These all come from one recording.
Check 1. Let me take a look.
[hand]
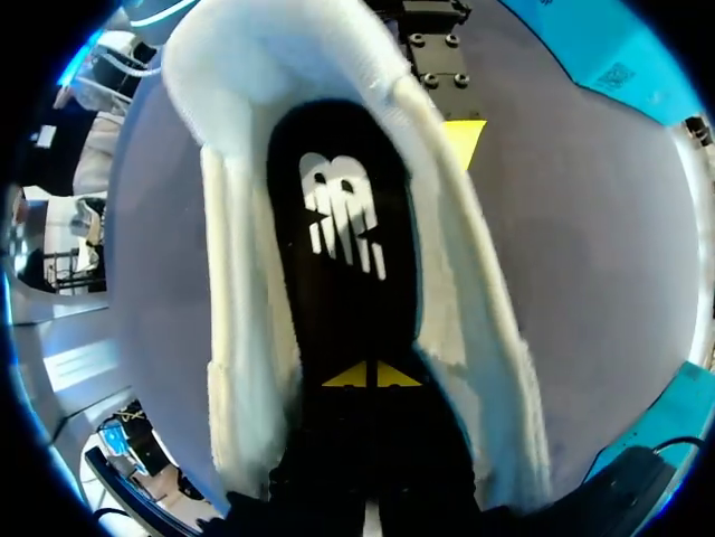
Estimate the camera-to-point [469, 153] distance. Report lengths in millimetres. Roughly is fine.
About 73 millimetres.
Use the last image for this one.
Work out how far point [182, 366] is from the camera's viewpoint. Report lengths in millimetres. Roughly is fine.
About 159 millimetres.
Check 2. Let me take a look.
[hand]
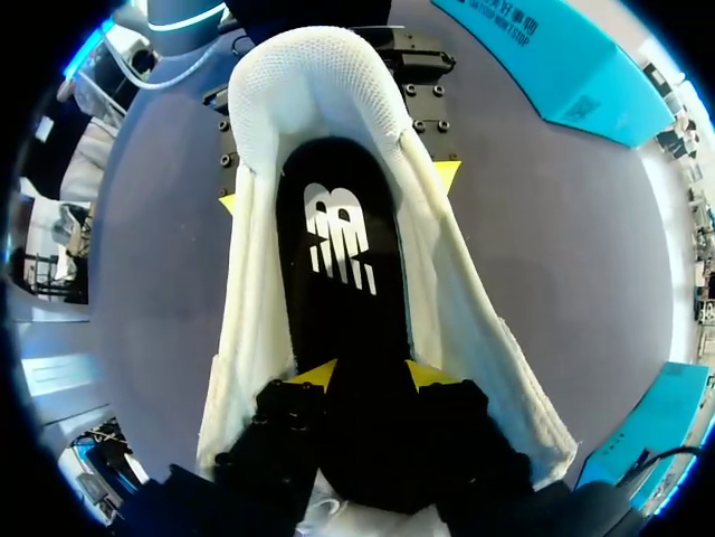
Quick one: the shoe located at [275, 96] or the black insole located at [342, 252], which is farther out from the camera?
The black insole.
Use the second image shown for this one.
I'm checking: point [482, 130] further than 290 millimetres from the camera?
Nope.
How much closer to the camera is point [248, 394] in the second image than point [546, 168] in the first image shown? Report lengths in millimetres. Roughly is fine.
49 millimetres.
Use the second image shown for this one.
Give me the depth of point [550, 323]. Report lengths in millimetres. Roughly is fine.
About 144 millimetres.
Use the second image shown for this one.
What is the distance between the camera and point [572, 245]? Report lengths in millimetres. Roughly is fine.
About 149 millimetres.
